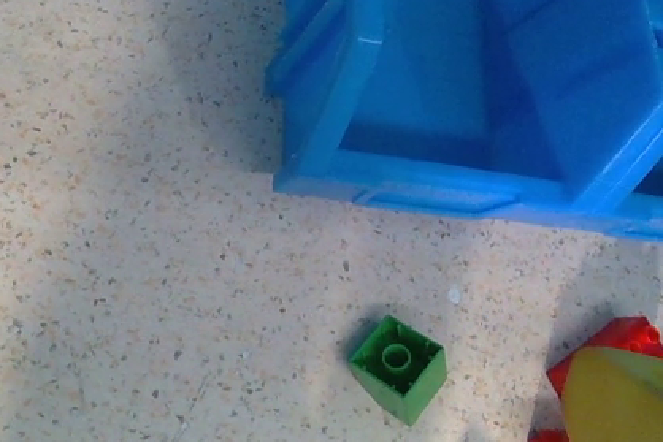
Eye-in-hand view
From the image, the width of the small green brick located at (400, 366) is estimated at 39 mm.
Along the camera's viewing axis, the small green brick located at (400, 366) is 293 mm out.
